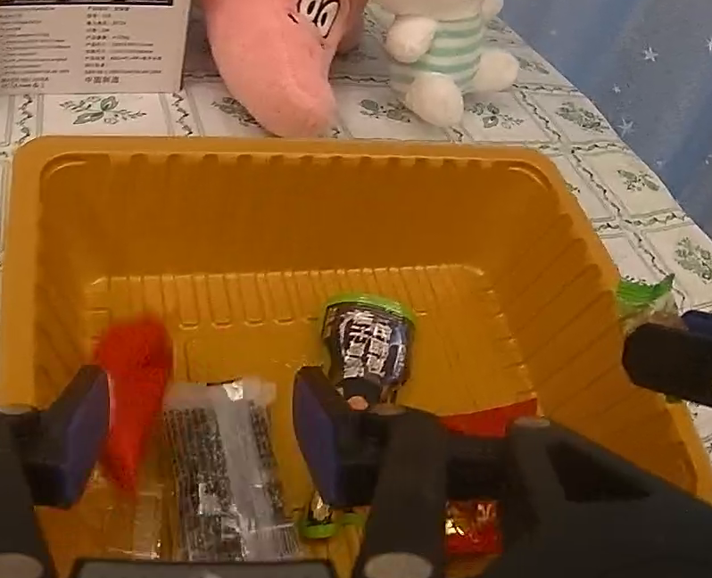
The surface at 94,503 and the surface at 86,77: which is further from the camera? surface at 86,77
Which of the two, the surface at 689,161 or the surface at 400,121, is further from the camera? surface at 689,161
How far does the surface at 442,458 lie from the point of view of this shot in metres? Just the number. 0.093
